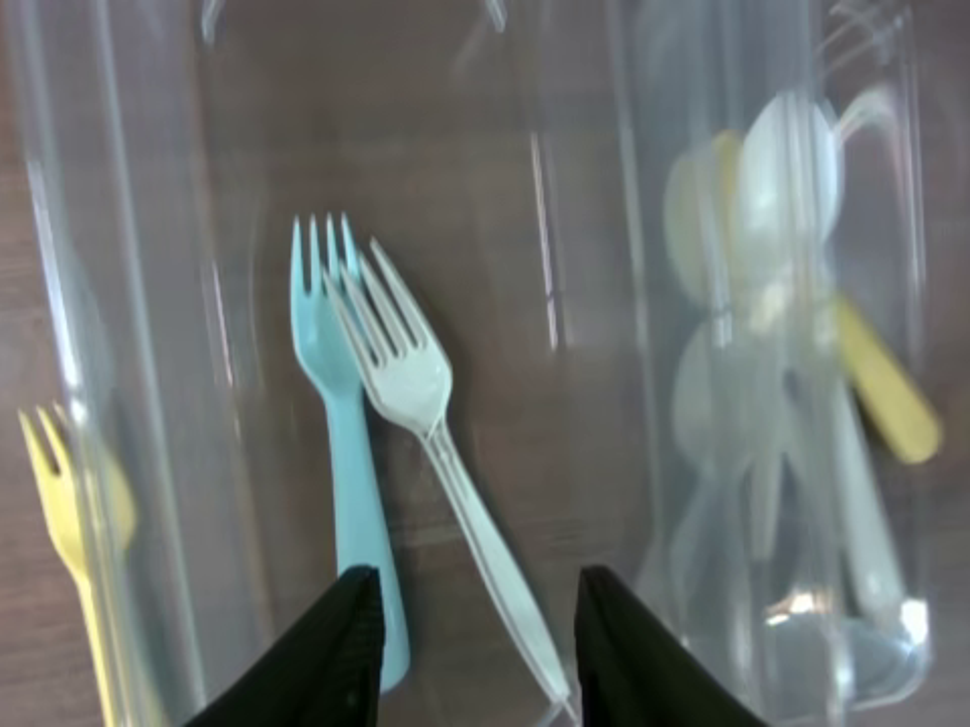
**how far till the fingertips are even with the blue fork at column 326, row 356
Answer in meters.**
0.124 meters

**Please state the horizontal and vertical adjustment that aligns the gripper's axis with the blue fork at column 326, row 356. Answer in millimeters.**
left by 52 millimeters, down by 20 millimeters

